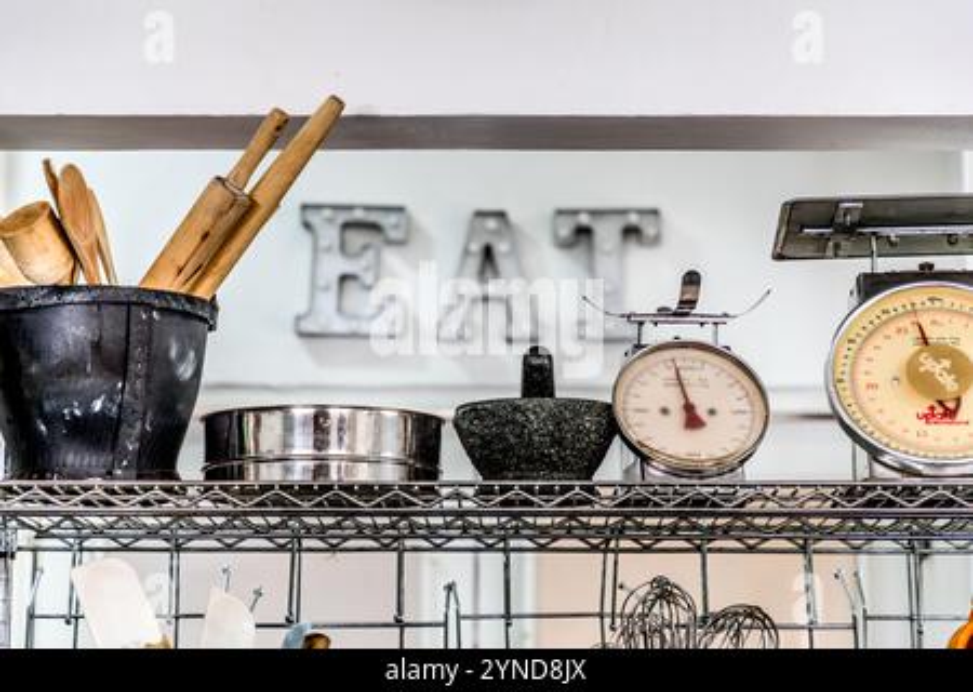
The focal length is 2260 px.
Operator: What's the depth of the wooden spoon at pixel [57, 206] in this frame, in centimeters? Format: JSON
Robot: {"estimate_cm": 320.7}
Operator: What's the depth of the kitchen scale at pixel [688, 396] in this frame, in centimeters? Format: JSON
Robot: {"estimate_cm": 319.2}
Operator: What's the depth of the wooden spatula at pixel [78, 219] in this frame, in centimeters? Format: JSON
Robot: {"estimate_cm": 318.9}
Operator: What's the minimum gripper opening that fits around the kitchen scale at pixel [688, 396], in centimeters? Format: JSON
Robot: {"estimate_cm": 20.9}
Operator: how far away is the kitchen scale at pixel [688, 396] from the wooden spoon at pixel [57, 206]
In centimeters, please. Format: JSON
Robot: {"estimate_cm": 93.6}
